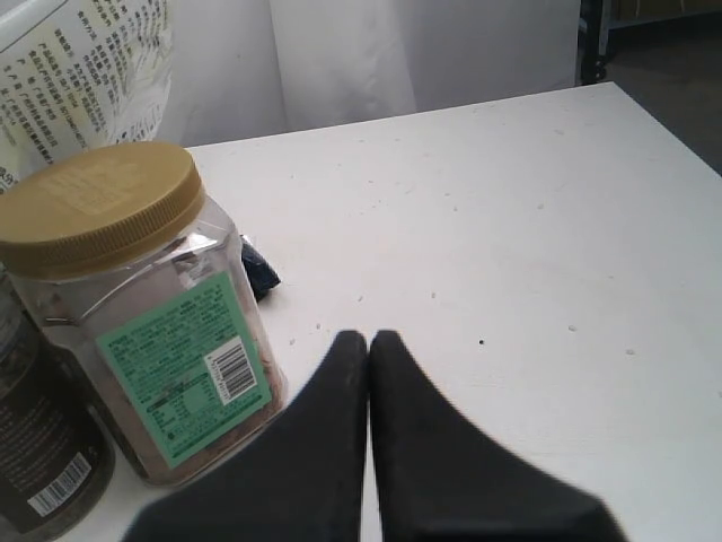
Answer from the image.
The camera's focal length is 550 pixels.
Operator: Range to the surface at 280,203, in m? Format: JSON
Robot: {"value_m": 0.542}
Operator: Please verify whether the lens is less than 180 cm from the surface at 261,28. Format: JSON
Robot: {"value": true}
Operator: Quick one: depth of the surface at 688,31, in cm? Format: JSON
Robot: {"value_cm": 265.4}
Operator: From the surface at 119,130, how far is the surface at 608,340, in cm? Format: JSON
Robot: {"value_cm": 31.7}
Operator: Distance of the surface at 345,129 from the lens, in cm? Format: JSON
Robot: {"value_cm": 66.1}
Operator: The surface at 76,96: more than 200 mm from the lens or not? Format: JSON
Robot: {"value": true}
